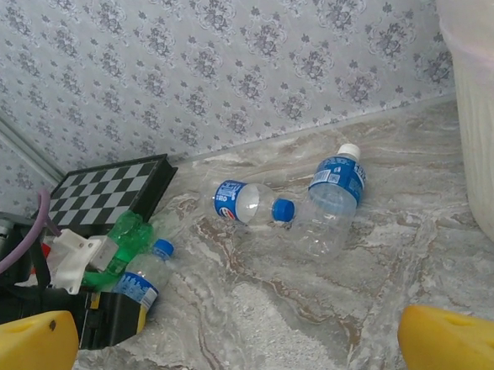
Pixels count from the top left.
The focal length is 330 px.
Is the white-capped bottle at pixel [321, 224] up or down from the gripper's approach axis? down
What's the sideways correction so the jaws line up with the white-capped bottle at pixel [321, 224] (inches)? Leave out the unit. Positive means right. +3.9
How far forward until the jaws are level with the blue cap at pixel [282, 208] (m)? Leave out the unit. 0.322
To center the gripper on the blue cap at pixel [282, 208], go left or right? right
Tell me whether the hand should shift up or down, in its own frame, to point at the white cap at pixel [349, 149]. down
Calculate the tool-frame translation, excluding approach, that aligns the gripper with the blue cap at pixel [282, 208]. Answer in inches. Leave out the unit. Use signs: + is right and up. [+2.5, -4.9]
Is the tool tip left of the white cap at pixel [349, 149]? Yes
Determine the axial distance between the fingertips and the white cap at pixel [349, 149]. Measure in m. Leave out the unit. 0.357
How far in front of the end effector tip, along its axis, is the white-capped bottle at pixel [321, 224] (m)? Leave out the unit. 0.258
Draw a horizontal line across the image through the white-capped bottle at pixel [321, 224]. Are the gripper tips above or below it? Below
